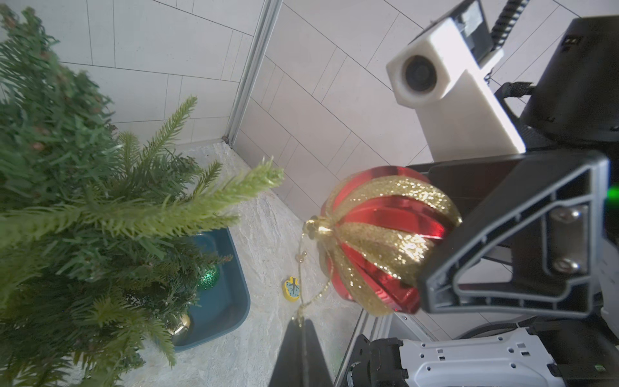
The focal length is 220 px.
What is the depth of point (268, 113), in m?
0.733
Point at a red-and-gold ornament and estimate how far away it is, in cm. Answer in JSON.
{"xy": [383, 221], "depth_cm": 10.3}
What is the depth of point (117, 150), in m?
0.127
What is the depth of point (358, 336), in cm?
54.2
